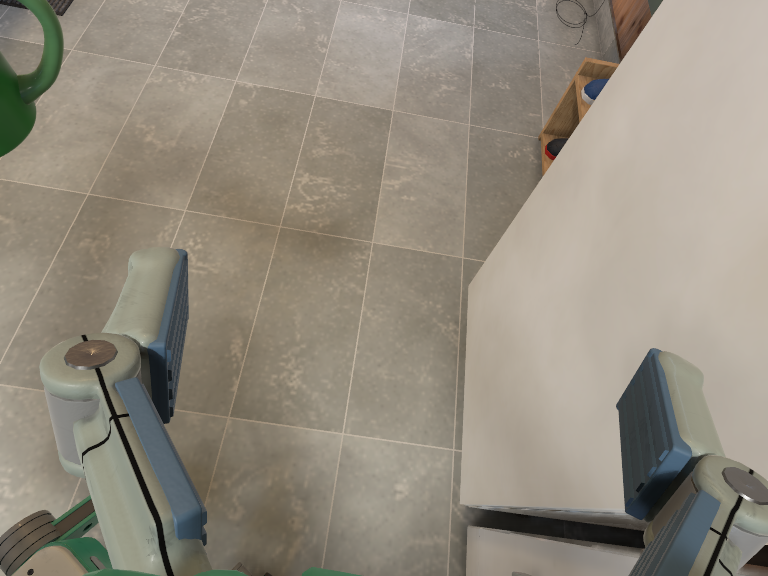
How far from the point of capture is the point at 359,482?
1.125 m

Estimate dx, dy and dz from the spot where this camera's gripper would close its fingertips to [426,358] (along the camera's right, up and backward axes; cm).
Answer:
(11.5, -19.3, -116.2)

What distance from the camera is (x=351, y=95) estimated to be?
67.16 inches

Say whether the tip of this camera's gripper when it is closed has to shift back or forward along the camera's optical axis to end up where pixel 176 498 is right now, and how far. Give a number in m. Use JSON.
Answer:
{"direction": "back", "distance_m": 0.067}

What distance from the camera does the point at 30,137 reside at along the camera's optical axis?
1.444m

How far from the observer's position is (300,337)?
4.161 ft

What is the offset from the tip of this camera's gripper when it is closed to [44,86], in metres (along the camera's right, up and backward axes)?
(-0.213, 0.134, -0.140)

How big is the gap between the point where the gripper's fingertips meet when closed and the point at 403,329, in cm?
119.8

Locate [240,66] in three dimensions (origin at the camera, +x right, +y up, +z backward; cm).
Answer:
(-55.1, 85.0, -169.9)

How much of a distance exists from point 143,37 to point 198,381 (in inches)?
54.59

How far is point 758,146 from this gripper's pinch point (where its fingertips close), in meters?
0.436

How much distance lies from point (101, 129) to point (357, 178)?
0.875 meters

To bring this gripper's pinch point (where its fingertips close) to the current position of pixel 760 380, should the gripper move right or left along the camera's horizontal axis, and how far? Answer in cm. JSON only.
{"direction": "right", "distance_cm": 29.0}

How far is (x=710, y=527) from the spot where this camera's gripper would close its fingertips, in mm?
75

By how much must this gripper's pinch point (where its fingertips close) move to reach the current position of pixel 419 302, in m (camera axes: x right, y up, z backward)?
(0.101, -0.032, -1.237)

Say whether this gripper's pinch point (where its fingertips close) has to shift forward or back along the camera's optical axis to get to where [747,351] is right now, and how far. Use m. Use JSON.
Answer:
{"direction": "forward", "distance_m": 0.240}

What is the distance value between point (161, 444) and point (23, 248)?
158.4cm

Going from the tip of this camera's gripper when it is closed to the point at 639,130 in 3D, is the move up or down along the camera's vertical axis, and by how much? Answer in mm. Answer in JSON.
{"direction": "up", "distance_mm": 216}

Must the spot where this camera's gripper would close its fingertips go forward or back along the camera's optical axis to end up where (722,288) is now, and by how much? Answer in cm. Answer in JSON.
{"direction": "forward", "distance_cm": 27.6}

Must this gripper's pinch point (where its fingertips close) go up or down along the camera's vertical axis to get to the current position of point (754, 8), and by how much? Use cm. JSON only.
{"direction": "up", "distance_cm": 27.6}
